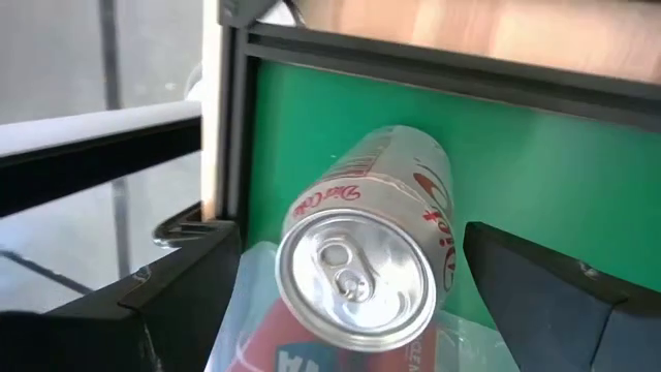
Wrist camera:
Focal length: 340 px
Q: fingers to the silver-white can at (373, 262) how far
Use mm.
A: Roughly 8 mm
